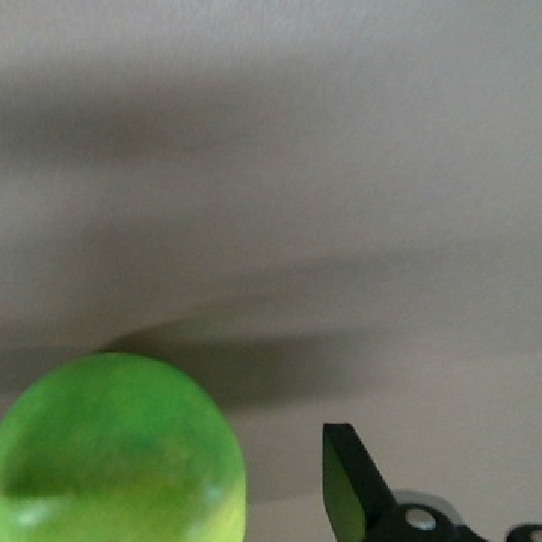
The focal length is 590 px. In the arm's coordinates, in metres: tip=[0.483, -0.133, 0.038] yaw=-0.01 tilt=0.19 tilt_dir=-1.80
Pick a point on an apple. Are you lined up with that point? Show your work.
Apple: at (113, 471)
Going straight down, the gripper lands at: (150, 436)
Error right in the picture ≈ -0.010 m
Error up in the picture ≈ -0.004 m
Picture right, in the arm's axes = (cos(yaw), sin(yaw)) = (cos(-0.01), sin(-0.01)) = (1.000, -0.010)
Picture up, in the arm's axes = (-sin(yaw), cos(yaw)) = (0.010, 1.000)
Move = error right × picture right + error up × picture up = -0.010 × (1.000, -0.010) + (-0.004) × (0.010, 1.000) = (-0.010, -0.004) m
Target = tip + move = (0.483, -0.133) + (-0.010, -0.004) = (0.473, -0.137) m
Length of the move = √((-0.010)² + (-0.004)²) = 0.011 m
Lined up (within 0.02 m)? 0.011 < 0.02, so yes
